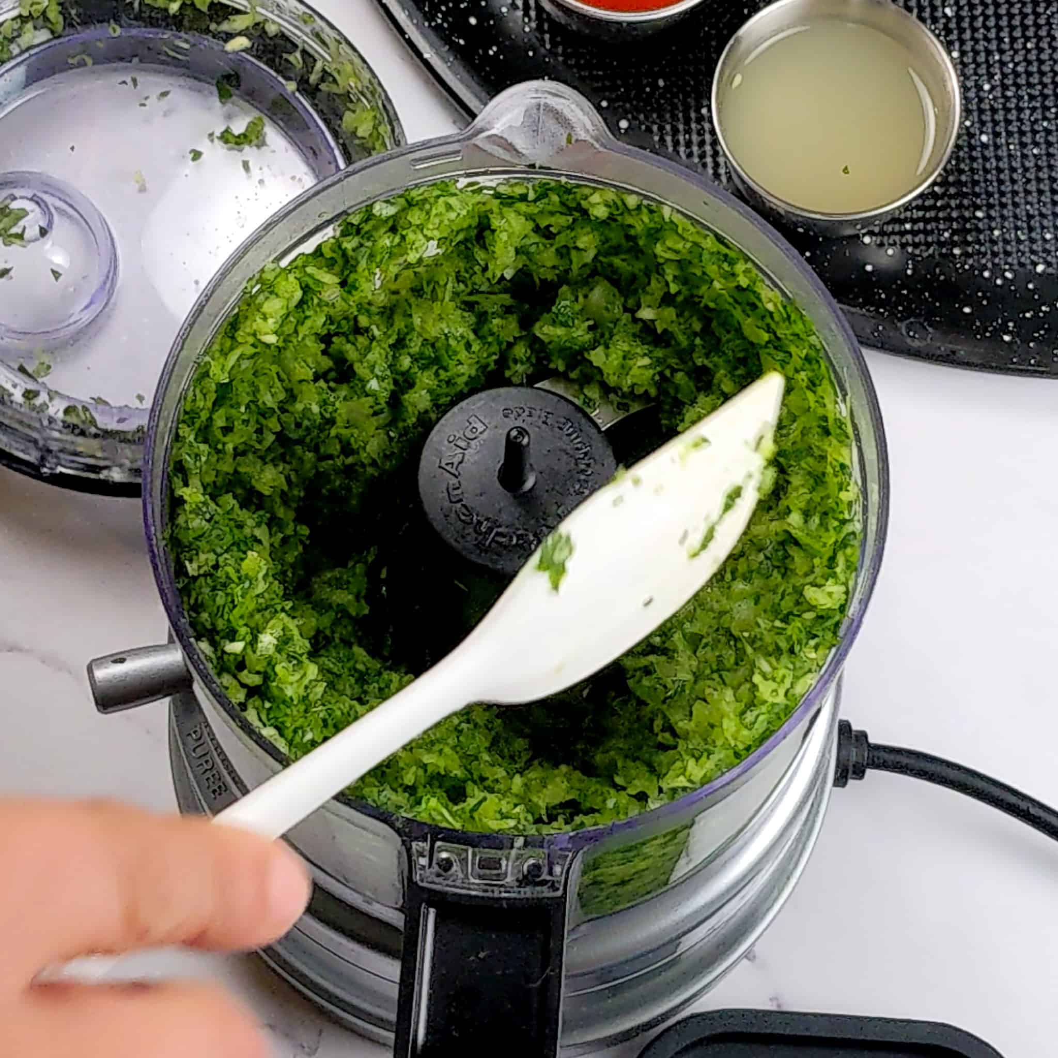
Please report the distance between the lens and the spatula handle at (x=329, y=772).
About 33.6cm.
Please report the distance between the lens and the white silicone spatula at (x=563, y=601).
About 35.6cm.
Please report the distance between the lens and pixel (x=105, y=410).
About 49.1cm.
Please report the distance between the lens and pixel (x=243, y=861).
About 29.2cm.
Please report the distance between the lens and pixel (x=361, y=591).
About 41.7cm.
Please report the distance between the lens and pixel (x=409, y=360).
About 42.3cm.
